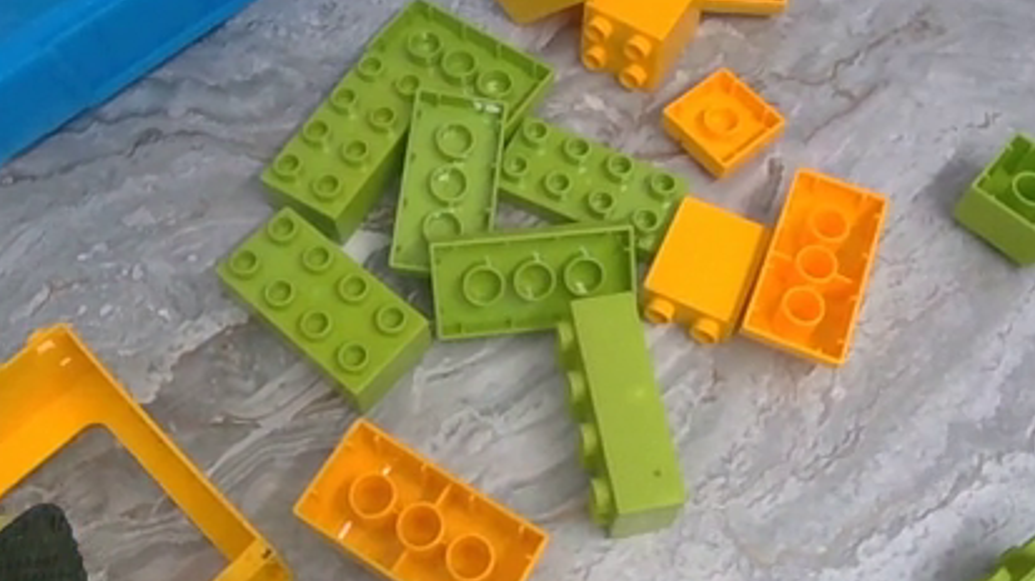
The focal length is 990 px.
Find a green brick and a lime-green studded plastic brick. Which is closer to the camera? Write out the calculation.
Green brick: at (627, 442), depth ≈ 27.1 cm
Lime-green studded plastic brick: at (291, 276), depth ≈ 30.8 cm
Comparison: 27.1 < 30.8
Closer: green brick
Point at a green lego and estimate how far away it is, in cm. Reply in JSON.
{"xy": [1021, 204], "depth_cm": 32.6}
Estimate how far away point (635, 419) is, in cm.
27.4
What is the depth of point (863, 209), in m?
0.32
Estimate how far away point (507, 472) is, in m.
0.30
